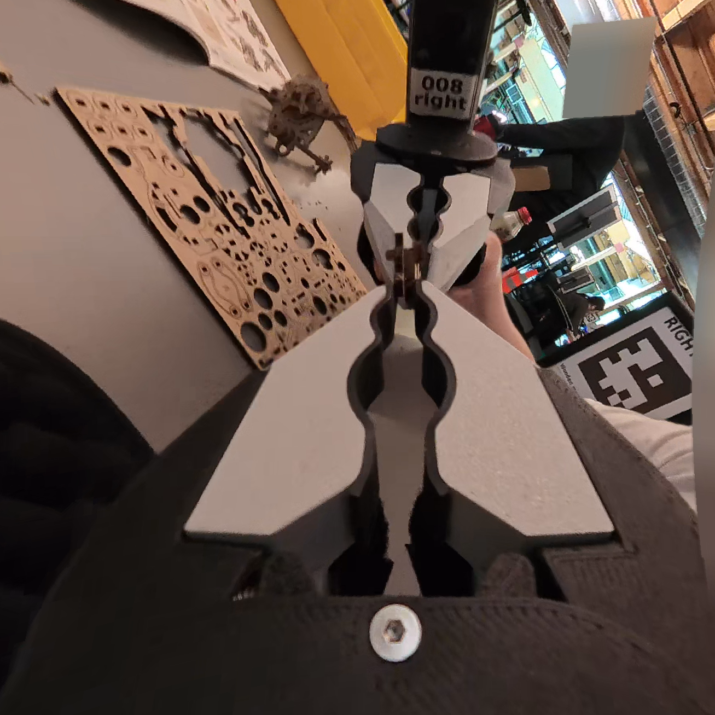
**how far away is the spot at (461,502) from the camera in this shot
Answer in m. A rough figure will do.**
It's roughly 0.07 m from the lens.

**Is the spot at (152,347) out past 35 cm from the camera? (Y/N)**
N

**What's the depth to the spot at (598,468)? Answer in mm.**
Looks like 71 mm.

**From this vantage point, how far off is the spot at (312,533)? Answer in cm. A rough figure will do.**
7 cm, roughly.

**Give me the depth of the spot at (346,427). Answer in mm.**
83 mm, roughly.

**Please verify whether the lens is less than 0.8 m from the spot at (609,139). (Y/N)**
N

